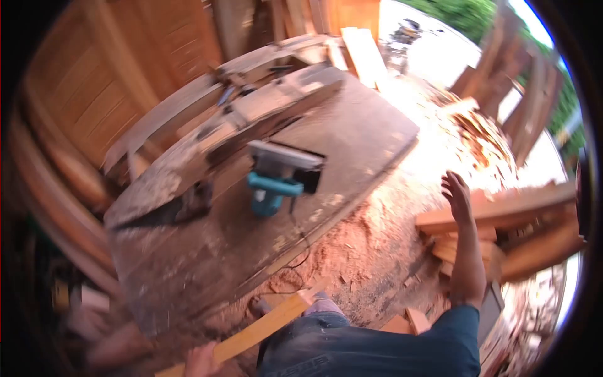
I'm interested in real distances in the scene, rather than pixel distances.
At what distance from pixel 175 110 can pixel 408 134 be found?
1.281 meters

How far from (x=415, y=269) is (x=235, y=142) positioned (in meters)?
1.581

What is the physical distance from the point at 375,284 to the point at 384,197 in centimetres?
70.3

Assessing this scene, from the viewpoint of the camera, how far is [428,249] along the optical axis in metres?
1.335

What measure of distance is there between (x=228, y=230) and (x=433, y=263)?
1.635 metres

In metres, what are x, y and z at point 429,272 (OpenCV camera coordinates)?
(1.121, 0.685, 1.247)

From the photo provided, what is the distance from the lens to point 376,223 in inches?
55.28

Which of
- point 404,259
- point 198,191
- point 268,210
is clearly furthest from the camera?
point 404,259

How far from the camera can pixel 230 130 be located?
2.489 feet

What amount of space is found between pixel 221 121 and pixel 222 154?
20.3 centimetres

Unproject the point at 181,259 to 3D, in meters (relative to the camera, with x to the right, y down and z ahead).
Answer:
(-0.405, 0.239, 0.563)

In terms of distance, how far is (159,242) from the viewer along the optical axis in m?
0.581

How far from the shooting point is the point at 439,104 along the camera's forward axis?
2.049 m

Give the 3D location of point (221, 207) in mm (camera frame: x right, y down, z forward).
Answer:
(-254, 54, 618)

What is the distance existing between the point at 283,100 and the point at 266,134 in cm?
21.8

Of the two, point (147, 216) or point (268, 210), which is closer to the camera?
point (268, 210)

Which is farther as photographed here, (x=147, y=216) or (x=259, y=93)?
(x=259, y=93)

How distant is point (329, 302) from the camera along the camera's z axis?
27.81 inches

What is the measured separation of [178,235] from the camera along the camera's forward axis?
59.8cm

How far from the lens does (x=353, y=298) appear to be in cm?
123.2

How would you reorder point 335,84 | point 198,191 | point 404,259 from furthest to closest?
point 404,259 > point 335,84 > point 198,191

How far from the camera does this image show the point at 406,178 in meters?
1.601
